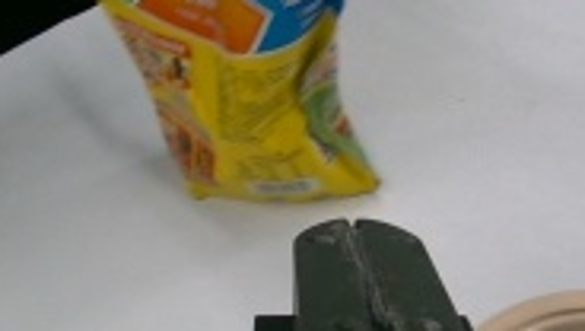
[INFO] pixel x=281, y=262 vs pixel x=329, y=256 closest: Pixel x=329, y=256.
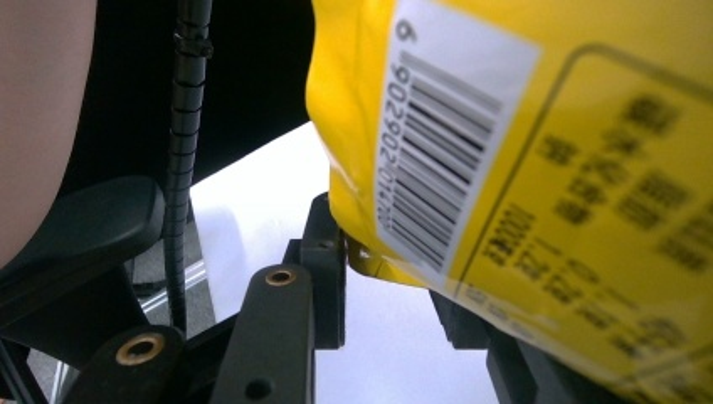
[INFO] pixel x=433, y=334 vs pixel x=273, y=243 closest: Pixel x=433, y=334.
